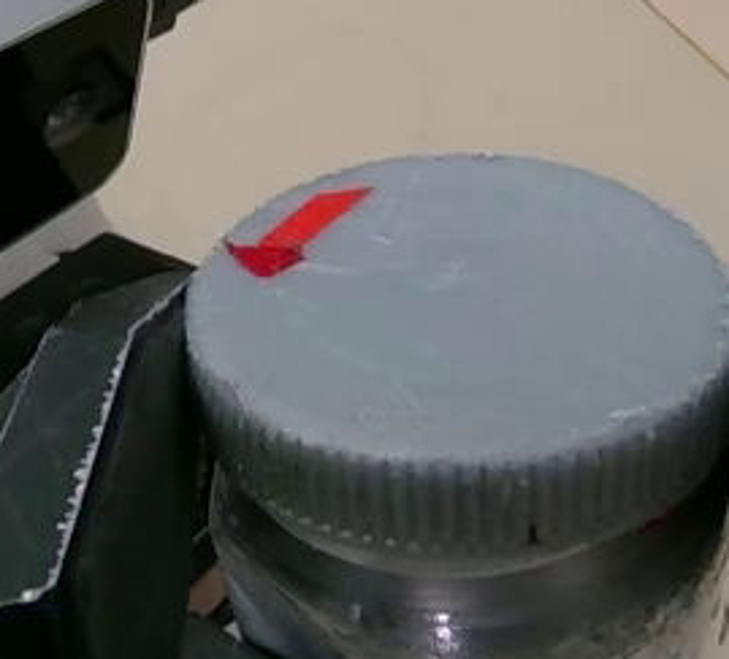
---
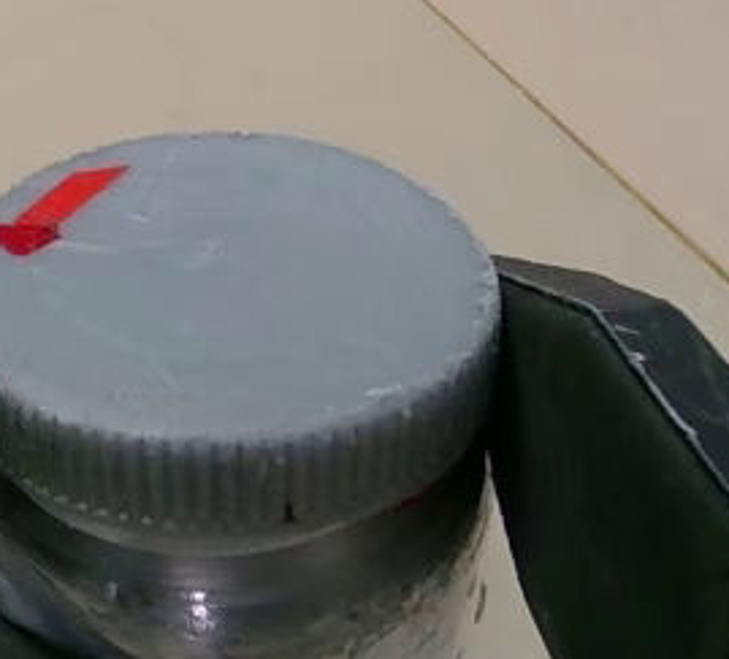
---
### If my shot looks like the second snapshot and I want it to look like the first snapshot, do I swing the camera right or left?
left

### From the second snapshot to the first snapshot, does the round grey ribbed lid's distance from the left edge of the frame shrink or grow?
grow

